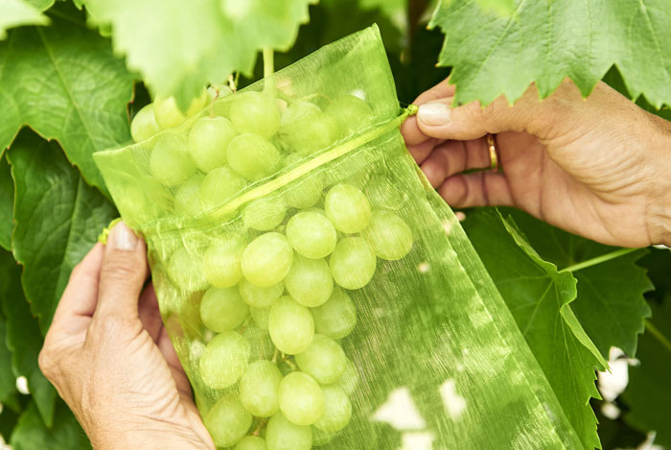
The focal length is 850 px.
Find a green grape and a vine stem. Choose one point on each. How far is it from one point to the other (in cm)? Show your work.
Green grape: at (261, 389), depth ≈ 32.1 cm
Vine stem: at (598, 259), depth ≈ 42.3 cm
Difference in the image plane ≈ 16.6 cm
Depth difference = 42.3 - 32.1 = 10.2 cm
Straight-line distance = √(difference in the image plane² + depth difference²) = √(16.6² + 10.2²) = 19.5 cm
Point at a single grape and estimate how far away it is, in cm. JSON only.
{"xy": [290, 325], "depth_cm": 31.5}
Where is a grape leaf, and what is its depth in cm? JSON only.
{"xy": [52, 220], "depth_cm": 38.3}
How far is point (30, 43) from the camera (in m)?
0.365
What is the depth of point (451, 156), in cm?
41.9
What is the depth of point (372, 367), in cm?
32.5
